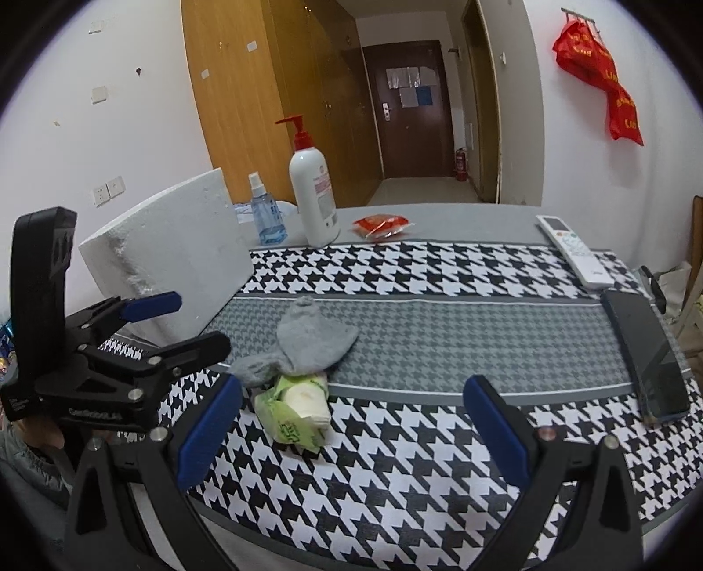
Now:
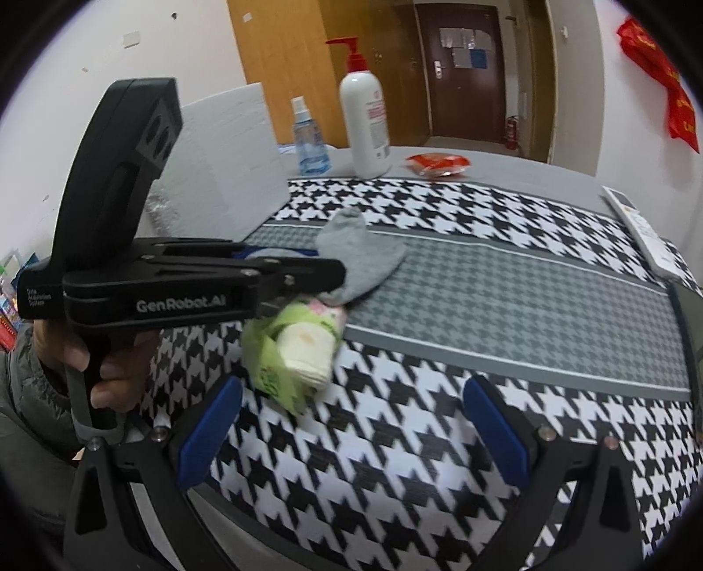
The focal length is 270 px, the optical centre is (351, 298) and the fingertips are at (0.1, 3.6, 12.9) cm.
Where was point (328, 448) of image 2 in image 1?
[342, 481]
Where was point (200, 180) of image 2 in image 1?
[178, 266]
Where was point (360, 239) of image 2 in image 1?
[315, 326]
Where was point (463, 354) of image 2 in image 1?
[424, 394]
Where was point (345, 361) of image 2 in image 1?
[342, 414]
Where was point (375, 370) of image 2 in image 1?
[367, 418]
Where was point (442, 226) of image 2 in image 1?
[383, 288]
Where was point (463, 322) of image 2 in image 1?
[411, 369]
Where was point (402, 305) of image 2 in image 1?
[365, 362]
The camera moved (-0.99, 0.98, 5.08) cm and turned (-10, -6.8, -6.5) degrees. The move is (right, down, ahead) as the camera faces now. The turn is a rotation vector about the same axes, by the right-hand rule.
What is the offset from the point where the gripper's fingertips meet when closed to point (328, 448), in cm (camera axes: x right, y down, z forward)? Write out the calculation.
Match in image 1: (342, 481)
Lens distortion: too large to triangulate
Depth by eye: about 11.6 cm
Right of the camera: about -1.1 cm
Down from the camera: about 7.2 cm
Offset = (right, down, depth) - fingertips = (-1.1, 7.2, 11.6) - (0.1, 3.6, 12.9) = (-1.2, 3.6, -1.3) cm
If I closed now, would that point be between the fingertips? no
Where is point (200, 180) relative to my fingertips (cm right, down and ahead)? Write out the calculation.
Match in image 1: (178, 266)
Lens distortion: too large to triangulate
Depth by eye: about 20.1 cm
Right of the camera: about -13.9 cm
Down from the camera: about -10.8 cm
Offset = (right, down, depth) - fingertips = (-13.9, -10.8, 20.1) - (0.1, 3.6, 12.9) = (-14.0, -14.4, 7.2) cm
If I closed now, would that point be between the fingertips? no
